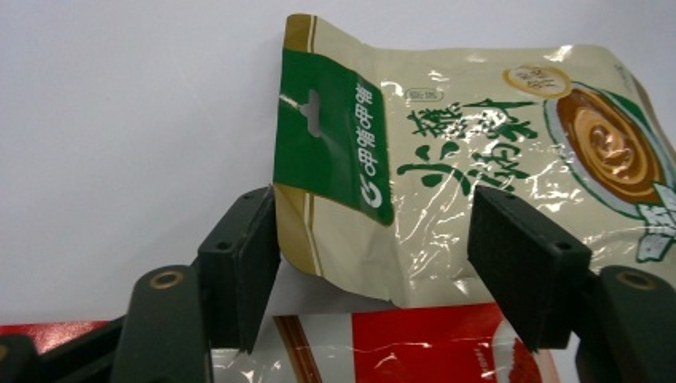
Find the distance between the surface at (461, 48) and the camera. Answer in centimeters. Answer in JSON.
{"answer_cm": 17.9}

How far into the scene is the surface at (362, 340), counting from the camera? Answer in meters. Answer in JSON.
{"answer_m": 0.101}

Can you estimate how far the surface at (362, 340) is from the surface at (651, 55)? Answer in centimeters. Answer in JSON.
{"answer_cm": 22.0}

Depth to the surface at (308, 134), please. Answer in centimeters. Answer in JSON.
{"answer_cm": 12.9}

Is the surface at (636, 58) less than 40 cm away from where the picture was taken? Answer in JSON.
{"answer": true}

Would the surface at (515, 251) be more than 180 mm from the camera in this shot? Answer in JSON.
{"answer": false}

